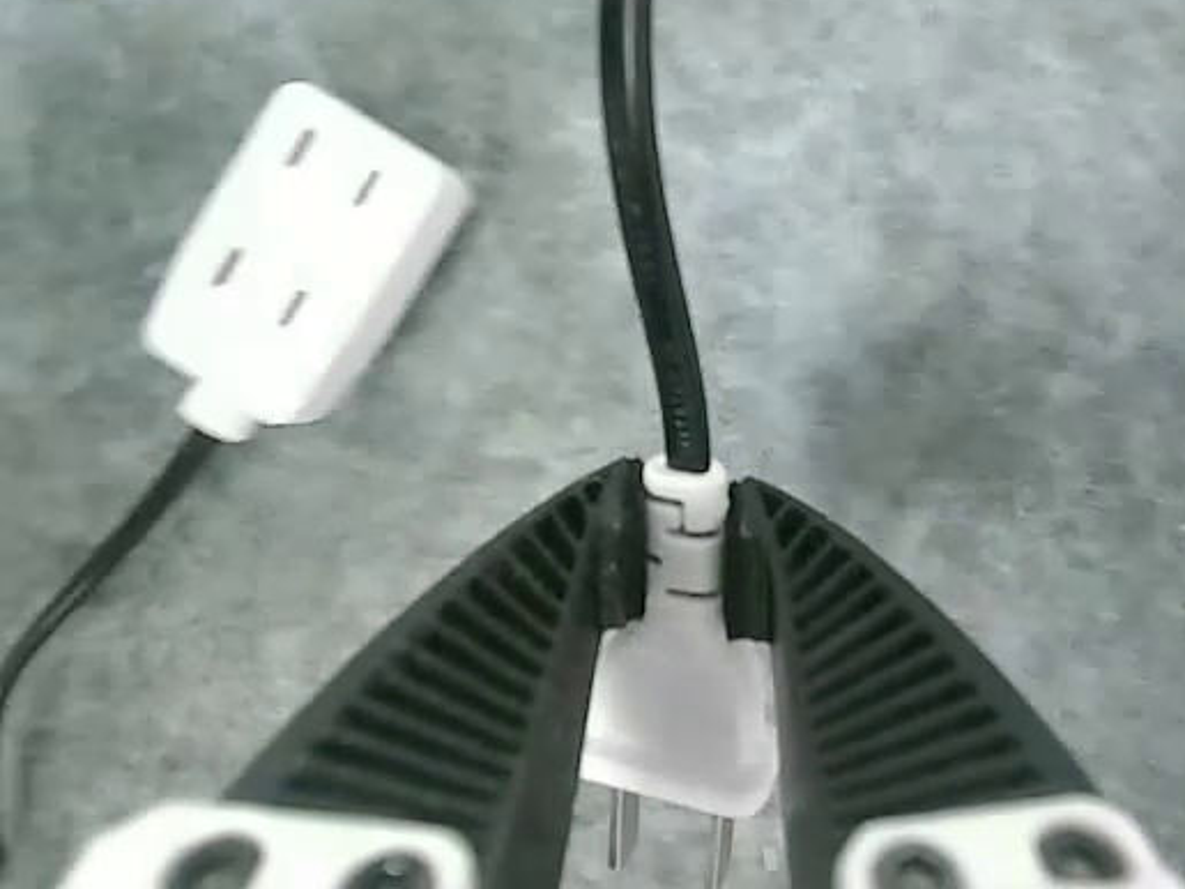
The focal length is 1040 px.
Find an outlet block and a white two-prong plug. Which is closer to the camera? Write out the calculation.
Outlet block: pixel (302, 277), depth ≈ 17.2 cm
White two-prong plug: pixel (679, 685), depth ≈ 13.7 cm
Compare the depths: 13.7 < 17.2
Answer: white two-prong plug
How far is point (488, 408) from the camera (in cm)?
18.9
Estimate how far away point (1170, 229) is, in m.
0.196
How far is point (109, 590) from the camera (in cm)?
18.5
